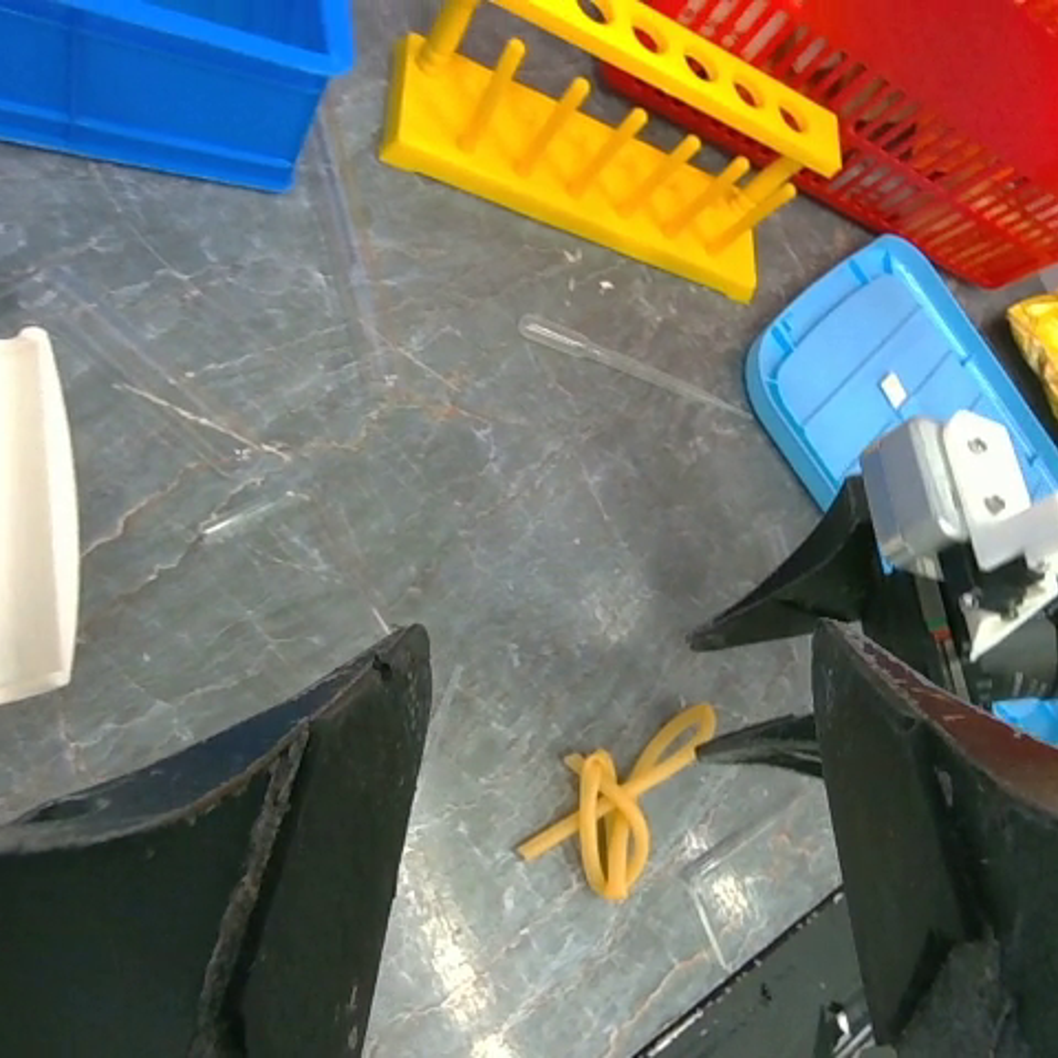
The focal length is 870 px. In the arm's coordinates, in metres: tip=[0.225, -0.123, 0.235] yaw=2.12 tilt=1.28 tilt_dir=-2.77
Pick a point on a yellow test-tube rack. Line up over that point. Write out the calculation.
Yellow test-tube rack: pixel (468, 126)
Where the gripper would land: (316, 763)
Gap right in the picture ≈ 0.028 m
Gap up in the picture ≈ 0.306 m
Picture right, in the arm's axes = (cos(yaw), sin(yaw)) = (cos(2.12), sin(2.12)) = (-0.522, 0.853)
Picture up, in the arm's axes = (-sin(yaw), cos(yaw)) = (-0.853, -0.522)
Move = gap right × picture right + gap up × picture up = 0.028 × (-0.522, 0.853) + 0.306 × (-0.853, -0.522) = (-0.276, -0.136) m
Target = tip + move = (0.225, -0.123) + (-0.276, -0.136) = (-0.051, -0.259) m
Distance to move = √((-0.276)² + (-0.136)²) = 0.308 m
Lined up to begin with (within 0.02 m)? 0.308 ≥ 0.02, so no
